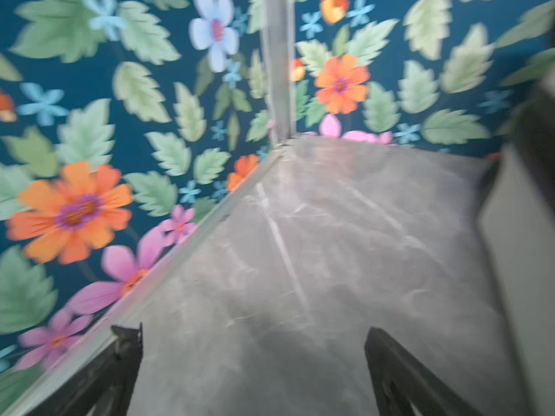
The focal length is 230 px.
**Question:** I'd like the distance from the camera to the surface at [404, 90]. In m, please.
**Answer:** Its depth is about 0.378 meters.

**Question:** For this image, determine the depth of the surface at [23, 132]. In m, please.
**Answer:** Somewhere near 0.173 meters.

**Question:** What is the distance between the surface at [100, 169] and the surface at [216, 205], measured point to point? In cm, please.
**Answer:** I get 16.6 centimeters.

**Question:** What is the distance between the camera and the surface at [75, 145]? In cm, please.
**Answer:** The depth is 20.5 centimeters.

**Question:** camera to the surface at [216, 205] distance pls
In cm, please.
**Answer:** The depth is 36.5 centimeters.

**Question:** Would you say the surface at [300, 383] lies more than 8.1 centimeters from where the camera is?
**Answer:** yes

